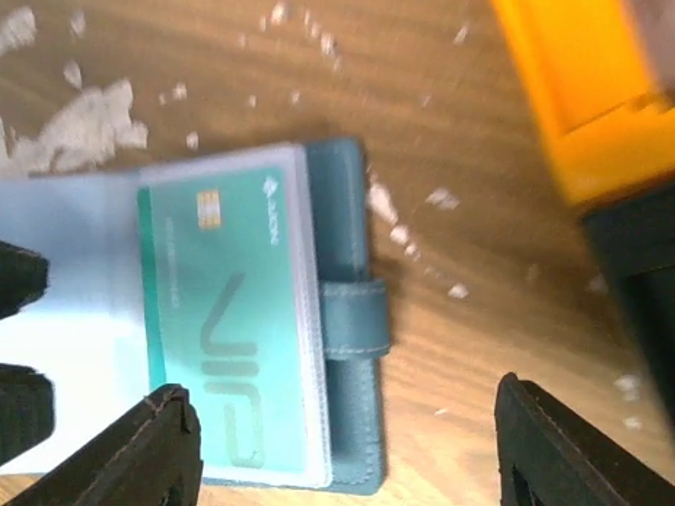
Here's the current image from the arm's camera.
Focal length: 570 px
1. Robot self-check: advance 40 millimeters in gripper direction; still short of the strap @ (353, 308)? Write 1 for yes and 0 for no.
1
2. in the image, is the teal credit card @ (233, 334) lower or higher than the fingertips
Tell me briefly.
In the image, the teal credit card @ (233, 334) appears higher than the fingertips.
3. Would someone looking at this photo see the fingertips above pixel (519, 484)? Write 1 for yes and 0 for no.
1.
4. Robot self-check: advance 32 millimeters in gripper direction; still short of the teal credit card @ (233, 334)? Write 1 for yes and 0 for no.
1
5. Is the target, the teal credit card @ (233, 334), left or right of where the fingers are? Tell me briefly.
The teal credit card @ (233, 334) lies to the gripper's left.
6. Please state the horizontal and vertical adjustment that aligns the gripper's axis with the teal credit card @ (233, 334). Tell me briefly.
Move 33 millimeters left and 31 millimeters down.
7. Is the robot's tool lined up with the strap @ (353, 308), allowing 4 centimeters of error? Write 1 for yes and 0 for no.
1
